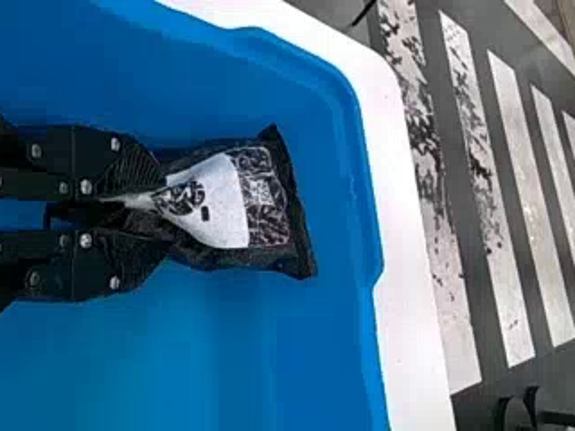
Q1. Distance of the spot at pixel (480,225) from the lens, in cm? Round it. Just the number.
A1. 221

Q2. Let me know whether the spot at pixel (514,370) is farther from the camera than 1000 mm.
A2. yes

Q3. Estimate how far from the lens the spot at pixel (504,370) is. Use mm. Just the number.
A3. 2034

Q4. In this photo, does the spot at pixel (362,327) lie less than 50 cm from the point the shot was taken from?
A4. yes

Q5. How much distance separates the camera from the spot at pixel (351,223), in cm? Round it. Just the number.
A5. 20

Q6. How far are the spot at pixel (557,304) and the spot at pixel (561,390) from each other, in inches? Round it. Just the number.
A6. 23

